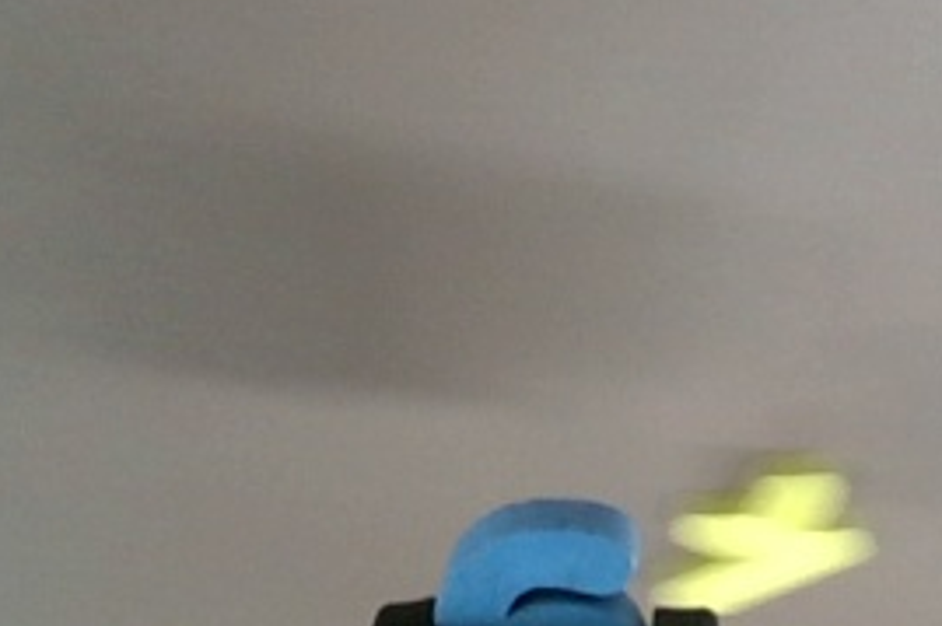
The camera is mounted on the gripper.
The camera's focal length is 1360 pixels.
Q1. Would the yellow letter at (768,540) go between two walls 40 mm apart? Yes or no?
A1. Yes

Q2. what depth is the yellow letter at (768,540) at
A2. Approximately 25.1 cm.

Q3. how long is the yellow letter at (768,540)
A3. Probably 3.9 cm.

